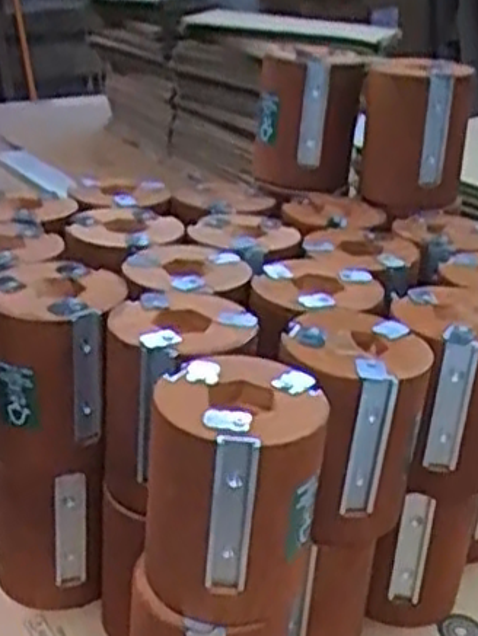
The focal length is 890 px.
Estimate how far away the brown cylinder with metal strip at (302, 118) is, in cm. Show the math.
Endpoints: (309, 45), (309, 191)
True size ≈ 12.3 cm
Apparent size = 191 - 45 = 146 px
Distance from the camera = focal length × true size / apparent size = 890 × 12.3 / 146 = 75.0 cm
